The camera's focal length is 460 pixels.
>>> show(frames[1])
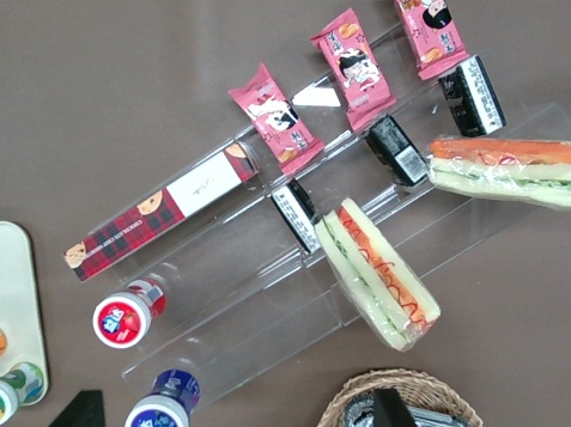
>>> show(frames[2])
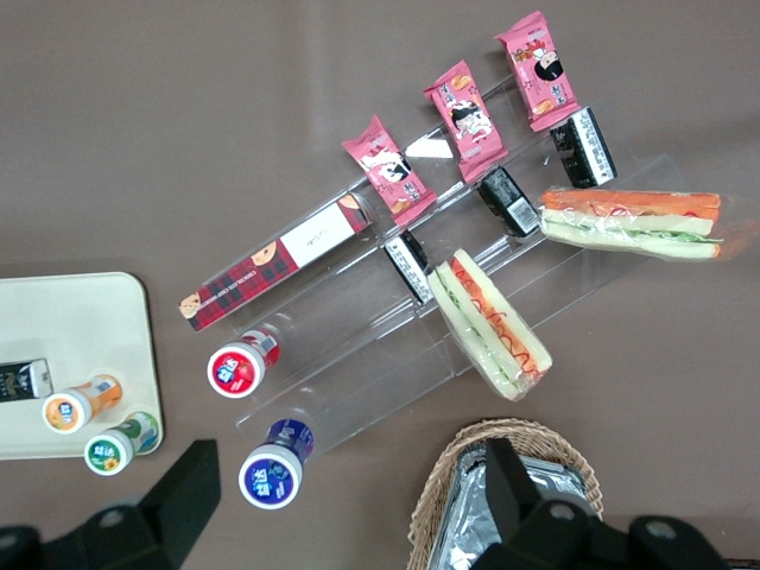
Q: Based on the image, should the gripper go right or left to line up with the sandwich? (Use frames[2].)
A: right
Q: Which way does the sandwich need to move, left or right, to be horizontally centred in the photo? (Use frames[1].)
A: left
